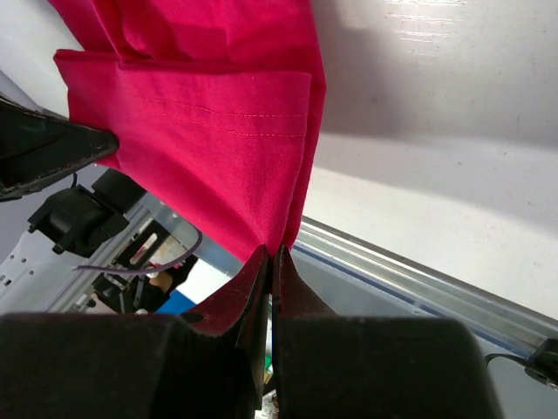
distance camera the spot at pixel (x=497, y=92)
Give it in cm. Tell me briefly.

Maybe 11.2 centimetres.

Camera-to-spot at pixel (x=364, y=19) range, in cm? Tell me briefly.

11.9 centimetres, roughly.

Please tell me the depth of the spot at pixel (x=15, y=303) as seen from the camera. Give it in cm. Tell me briefly.

Roughly 41.5 centimetres.

